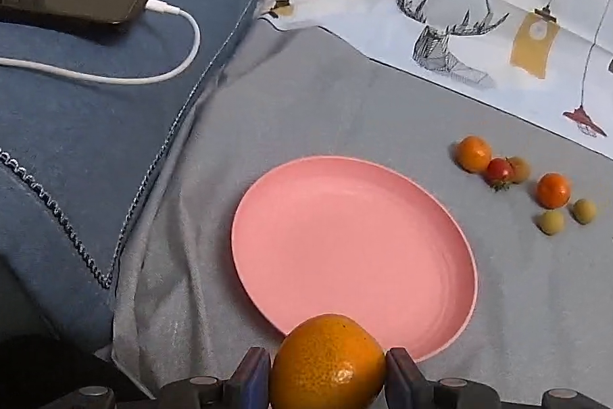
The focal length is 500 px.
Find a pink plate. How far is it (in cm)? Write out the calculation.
Pixel: (327, 235)
Edges: (232, 228), (477, 277)
Span in pixels = sqrt((477 - 232)^2 + (277 - 228)^2) = 250 px
Real span ≈ 20.3 cm
Depth = focal length * real span / span in pixels = 500 * 20.3 / 250 = 40.6 cm
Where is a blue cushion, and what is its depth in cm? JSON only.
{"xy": [45, 165], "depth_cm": 23.0}
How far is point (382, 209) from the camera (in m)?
0.45
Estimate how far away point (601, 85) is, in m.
0.71
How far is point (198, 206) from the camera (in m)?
0.38
